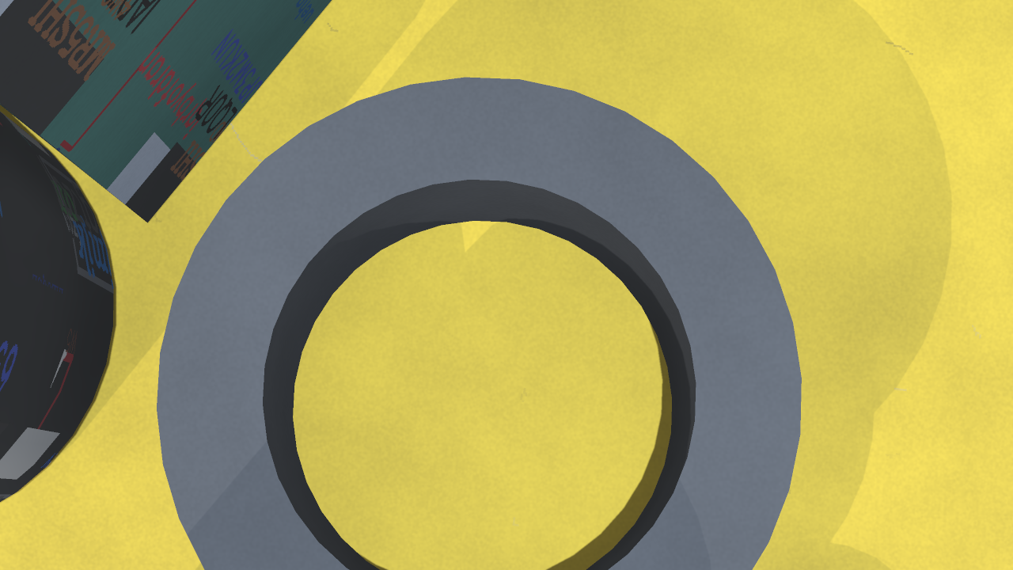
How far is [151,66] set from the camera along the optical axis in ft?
1.048

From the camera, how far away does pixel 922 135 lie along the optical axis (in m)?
0.388

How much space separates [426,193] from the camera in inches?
13.57

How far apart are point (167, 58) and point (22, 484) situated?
3.83 inches

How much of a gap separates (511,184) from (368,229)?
32 millimetres

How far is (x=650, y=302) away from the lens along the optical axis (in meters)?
0.367

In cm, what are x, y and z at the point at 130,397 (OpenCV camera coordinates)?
(-7.5, 2.3, 38.1)

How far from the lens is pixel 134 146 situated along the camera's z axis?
0.342 meters

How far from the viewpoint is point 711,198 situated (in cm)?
33.7

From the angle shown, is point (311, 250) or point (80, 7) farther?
point (311, 250)

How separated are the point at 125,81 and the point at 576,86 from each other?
0.355ft

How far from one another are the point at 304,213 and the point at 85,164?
0.127 feet

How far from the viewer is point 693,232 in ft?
1.105

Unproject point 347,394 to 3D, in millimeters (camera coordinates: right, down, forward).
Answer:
(-32, 22, 381)

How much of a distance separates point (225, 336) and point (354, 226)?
31 mm

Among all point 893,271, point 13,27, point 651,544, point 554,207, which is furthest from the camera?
point 893,271

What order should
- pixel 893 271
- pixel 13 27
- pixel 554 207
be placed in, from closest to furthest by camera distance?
1. pixel 13 27
2. pixel 554 207
3. pixel 893 271

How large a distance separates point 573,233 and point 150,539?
104 millimetres

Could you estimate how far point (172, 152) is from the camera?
1.198 feet

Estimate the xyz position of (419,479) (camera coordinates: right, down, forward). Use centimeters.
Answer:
(-1.7, 3.9, 37.9)

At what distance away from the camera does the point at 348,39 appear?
39.0cm

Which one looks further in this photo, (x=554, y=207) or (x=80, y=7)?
(x=554, y=207)
